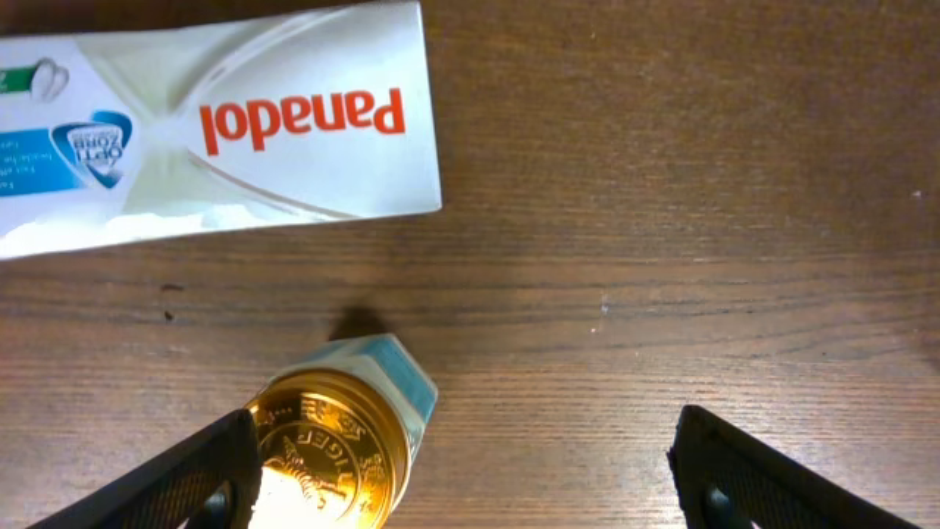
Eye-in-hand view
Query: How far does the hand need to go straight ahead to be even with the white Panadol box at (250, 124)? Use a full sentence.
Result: Only counting the approach direction, the white Panadol box at (250, 124) is forward of the fingertip plane by 46 mm.
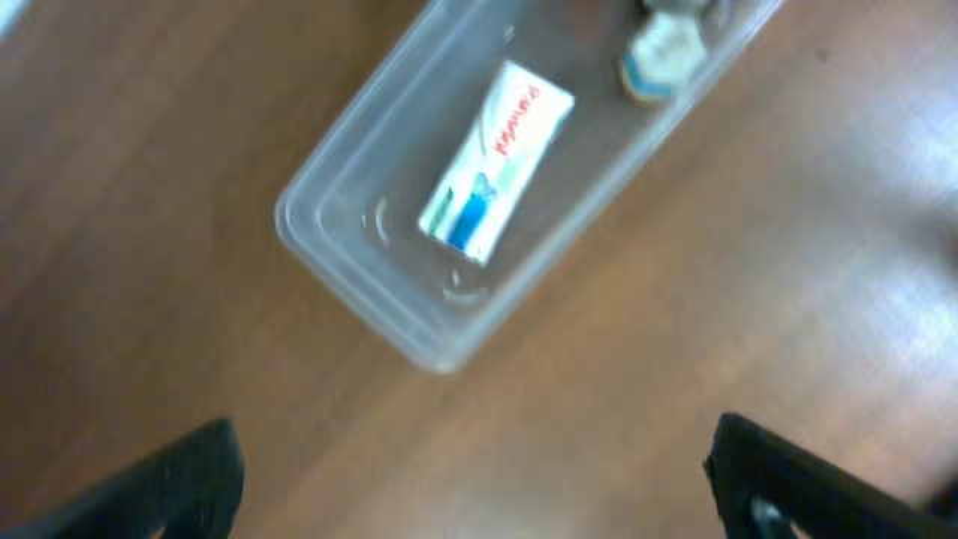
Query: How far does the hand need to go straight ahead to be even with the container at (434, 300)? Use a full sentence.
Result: Only counting the approach direction, the container at (434, 300) is forward of the fingertip plane by 238 mm.
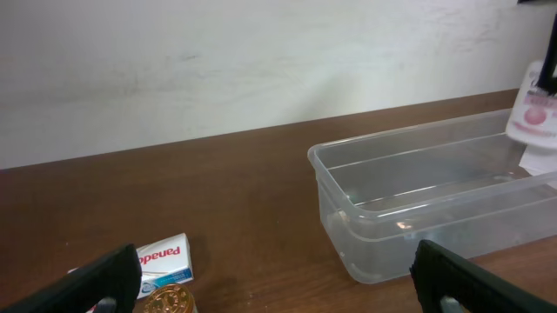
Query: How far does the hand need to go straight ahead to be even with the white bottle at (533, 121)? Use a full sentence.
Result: Only counting the approach direction, the white bottle at (533, 121) is forward of the fingertip plane by 260 mm.
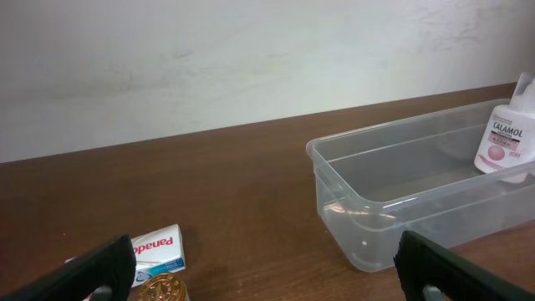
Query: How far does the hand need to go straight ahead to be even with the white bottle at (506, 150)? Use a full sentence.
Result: Only counting the approach direction, the white bottle at (506, 150) is forward of the fingertip plane by 258 mm.
